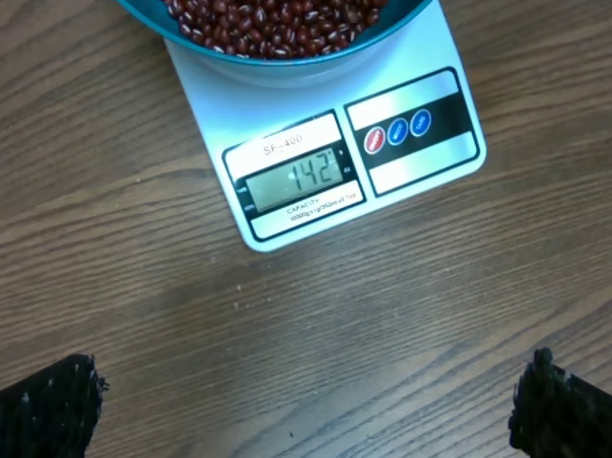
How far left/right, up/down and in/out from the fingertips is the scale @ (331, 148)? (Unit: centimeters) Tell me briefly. Move 0.9 cm to the right, 0.1 cm up and 17.3 cm forward.
